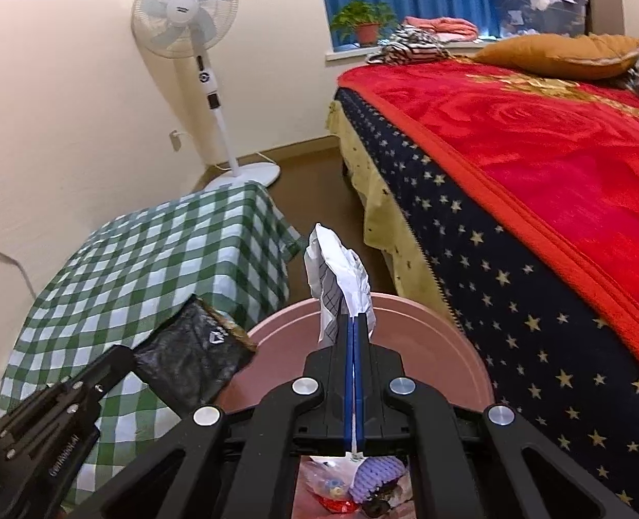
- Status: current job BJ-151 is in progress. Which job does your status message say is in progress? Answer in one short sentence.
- The job in progress is BJ-151.
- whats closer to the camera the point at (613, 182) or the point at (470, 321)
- the point at (613, 182)
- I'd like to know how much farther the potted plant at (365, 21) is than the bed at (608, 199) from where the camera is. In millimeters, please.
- 1203 mm
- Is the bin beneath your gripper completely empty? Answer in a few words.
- No, there's rubbish in it.
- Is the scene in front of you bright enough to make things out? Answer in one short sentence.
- Yes, the room is well lit and things are easy to make out.
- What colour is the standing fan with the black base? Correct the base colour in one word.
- White
